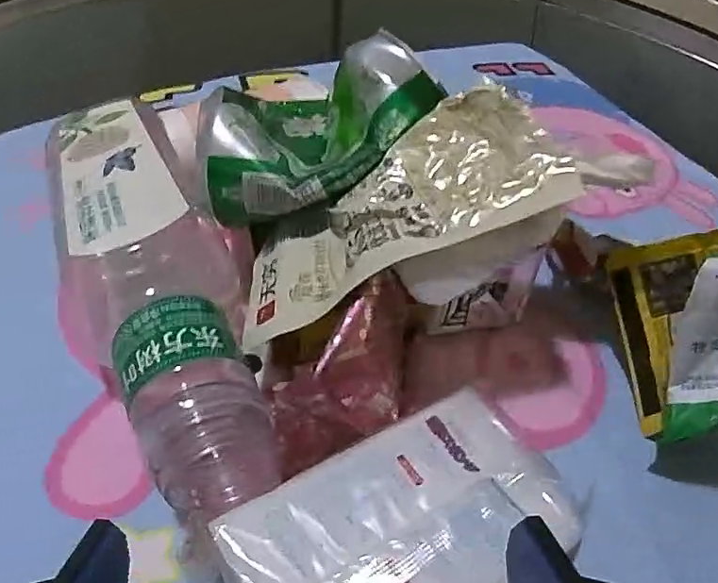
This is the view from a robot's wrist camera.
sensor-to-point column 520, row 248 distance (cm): 18.0
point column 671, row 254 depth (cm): 20.9
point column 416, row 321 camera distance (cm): 22.2
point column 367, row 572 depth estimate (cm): 13.2
